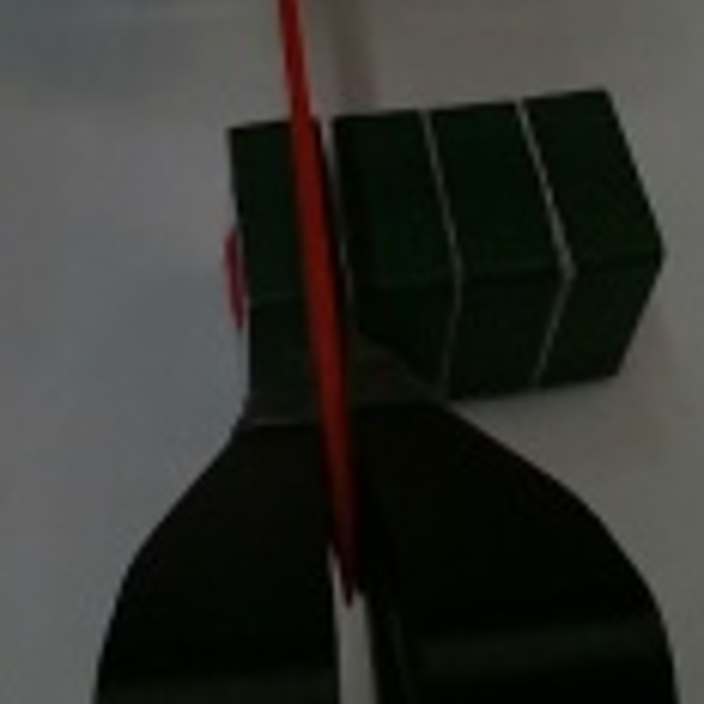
From where the picture was taken, point (464,142) is about twenty centimetres away.
The estimated depth of point (640,409) from the camera is twenty-two centimetres.
Along the camera's viewing axis, point (57,75) is twenty-five centimetres out.
Between point (154,264) and point (670,3), the more distant from the lens is point (670,3).
distance from point (75,397) to point (670,3) is roughly nineteen centimetres
